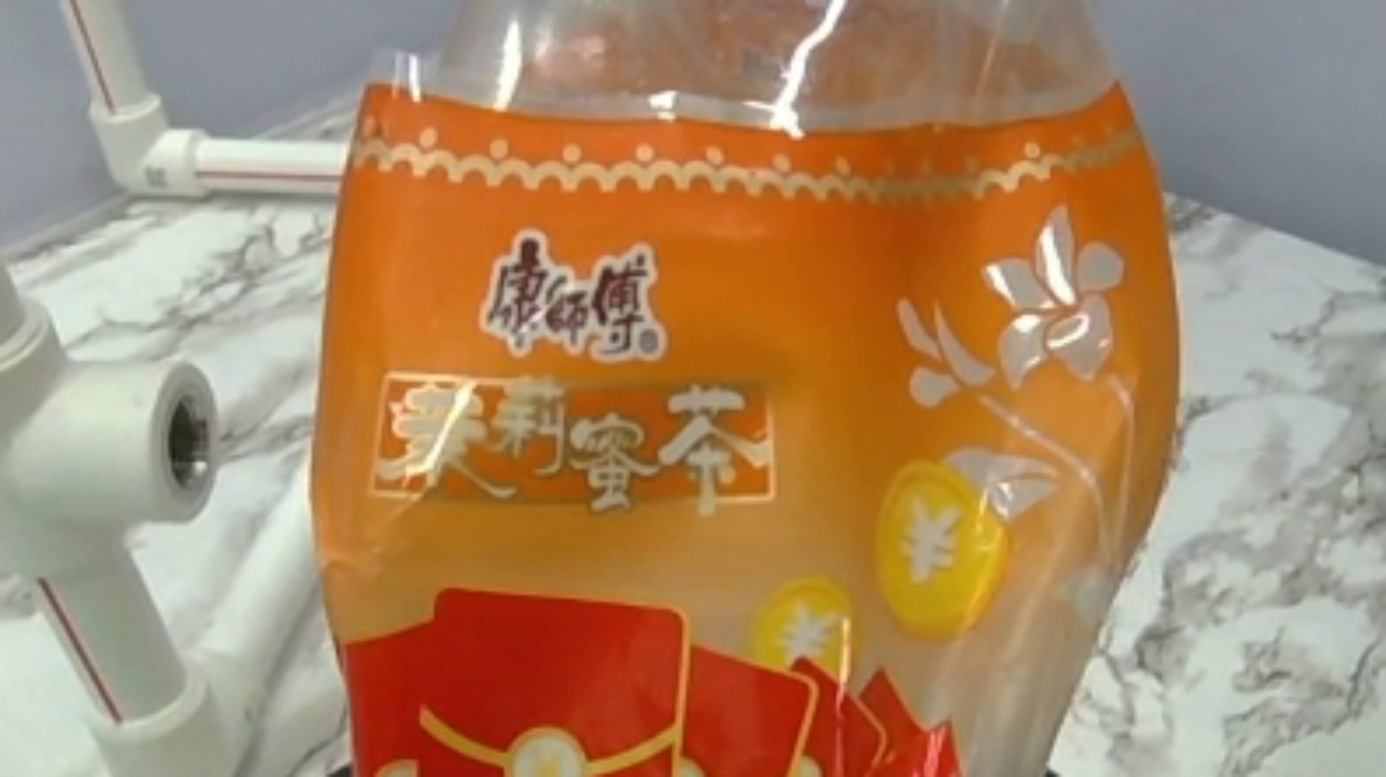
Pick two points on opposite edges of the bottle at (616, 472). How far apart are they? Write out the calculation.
Physical size ≈ 5.0 cm
Edge pixels: (316, 472), (1163, 472)
Apparent size = 1163 - 316 = 847 px
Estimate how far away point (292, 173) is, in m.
0.685
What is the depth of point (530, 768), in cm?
7.4
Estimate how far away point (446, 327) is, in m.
0.072
